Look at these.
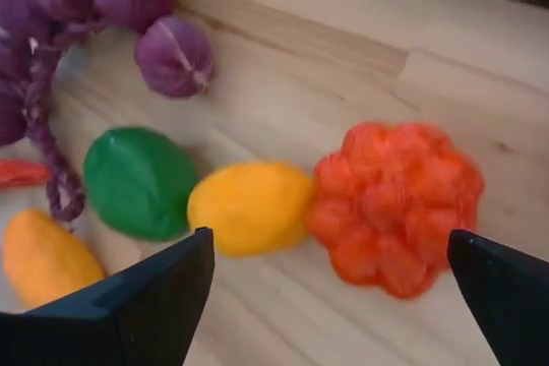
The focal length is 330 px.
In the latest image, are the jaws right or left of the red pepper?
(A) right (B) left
(A) right
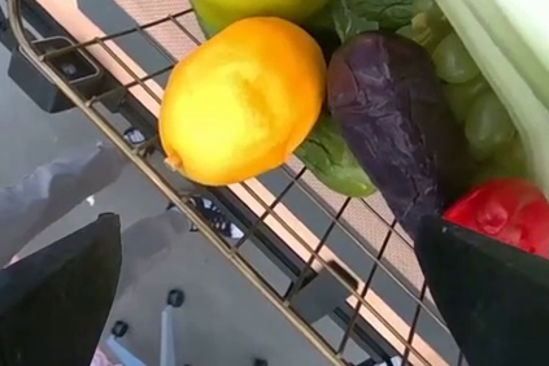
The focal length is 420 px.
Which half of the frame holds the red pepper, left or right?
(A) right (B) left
(A) right
